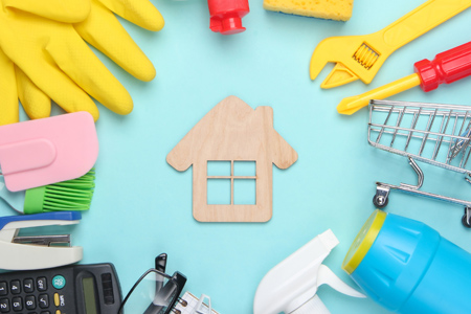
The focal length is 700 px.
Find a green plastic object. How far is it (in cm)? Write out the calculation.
Location: (62, 196)
Edge pixels: (24, 205), (94, 186)
Apparent size = √((94 − 24)² + (205 − 186)²) = 73 px
Actual size ≈ 6.2 cm
Depth = focal length × actual size / apparent size = 700 × 6.2 / 73 = 59.5 cm
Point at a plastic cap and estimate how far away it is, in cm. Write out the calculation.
Location: (363, 241)
Edge pixels: (346, 272), (381, 210)
Apparent size = √((381 − 346)² + (272 − 210)²) = 71 px
Actual size ≈ 5.6 cm
Depth = focal length × actual size / apparent size = 700 × 5.6 / 71 = 55.2 cm
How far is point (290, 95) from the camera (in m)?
0.612
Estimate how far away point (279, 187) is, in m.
0.613
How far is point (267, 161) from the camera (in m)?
0.607
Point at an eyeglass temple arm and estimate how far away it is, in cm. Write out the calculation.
Location: (160, 268)
Edge pixels: (158, 291), (162, 253)
Apparent size = √((162 − 158)² + (291 − 253)²) = 38 px
Actual size ≈ 3.2 cm
Depth = focal length × actual size / apparent size = 700 × 3.2 / 38 = 58.9 cm
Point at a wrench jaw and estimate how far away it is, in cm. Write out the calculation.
Location: (346, 60)
Edge pixels: (311, 63), (386, 57)
Apparent size = √((386 − 311)² + (63 − 57)²) = 75 px
Actual size ≈ 6.5 cm
Depth = focal length × actual size / apparent size = 700 × 6.5 / 75 = 60.7 cm
